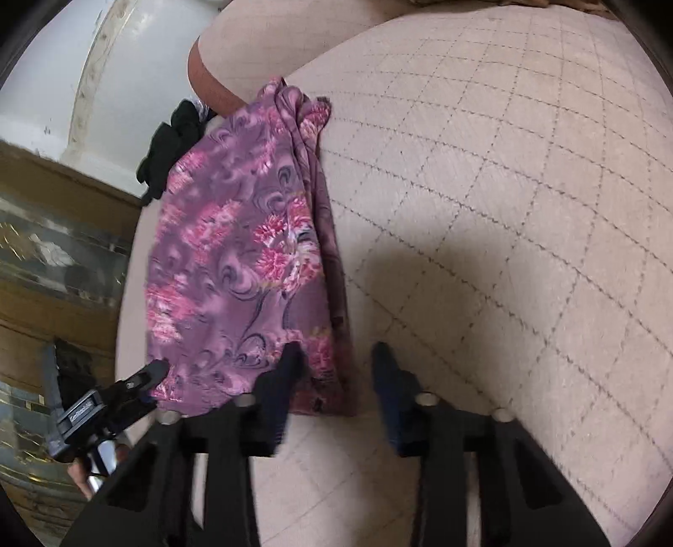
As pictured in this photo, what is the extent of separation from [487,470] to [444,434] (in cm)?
2.2

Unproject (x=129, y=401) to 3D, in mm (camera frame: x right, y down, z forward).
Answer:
(-207, 119, 178)

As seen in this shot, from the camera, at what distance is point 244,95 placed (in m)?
0.413

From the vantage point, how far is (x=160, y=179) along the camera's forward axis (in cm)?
51.9

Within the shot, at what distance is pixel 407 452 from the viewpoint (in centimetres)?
6.4

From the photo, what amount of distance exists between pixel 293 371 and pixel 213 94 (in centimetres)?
58.5

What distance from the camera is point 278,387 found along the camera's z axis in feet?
0.299

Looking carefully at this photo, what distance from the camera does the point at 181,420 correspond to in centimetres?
6.9

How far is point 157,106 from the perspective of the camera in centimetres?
64.2

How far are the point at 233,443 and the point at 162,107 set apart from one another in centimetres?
113.2

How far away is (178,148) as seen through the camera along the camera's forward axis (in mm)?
478

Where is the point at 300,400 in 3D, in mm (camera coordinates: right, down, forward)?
(-17, 58, 120)

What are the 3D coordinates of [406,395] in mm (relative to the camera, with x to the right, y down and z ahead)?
(23, 37, 77)

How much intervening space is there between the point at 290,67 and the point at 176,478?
1.828ft

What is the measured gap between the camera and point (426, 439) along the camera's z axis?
6.1 centimetres

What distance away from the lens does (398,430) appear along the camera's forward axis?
0.221 ft
